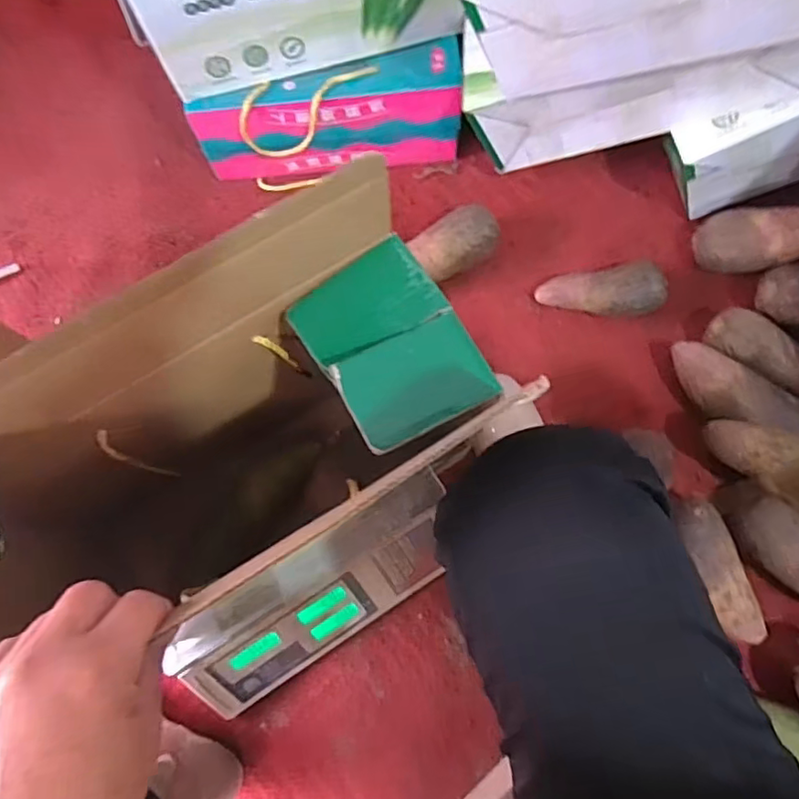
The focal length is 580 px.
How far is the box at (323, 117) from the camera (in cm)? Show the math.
Opposite edges: (204, 157), (462, 92)
Actual size: about 34.7 cm
Size in the image = sqrt((462 - 204)^2 + (157 - 92)^2) = 266 px
Depth = focal length * actual size / size in the image = 580 * 34.7 / 266 = 75.7 cm
